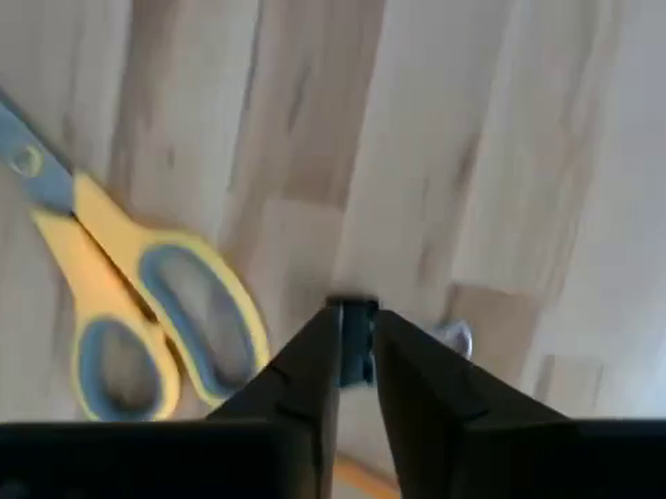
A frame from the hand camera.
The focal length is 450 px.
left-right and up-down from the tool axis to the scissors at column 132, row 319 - left by 7.9 cm / down by 2.6 cm
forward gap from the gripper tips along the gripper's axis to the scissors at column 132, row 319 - 4.9 cm
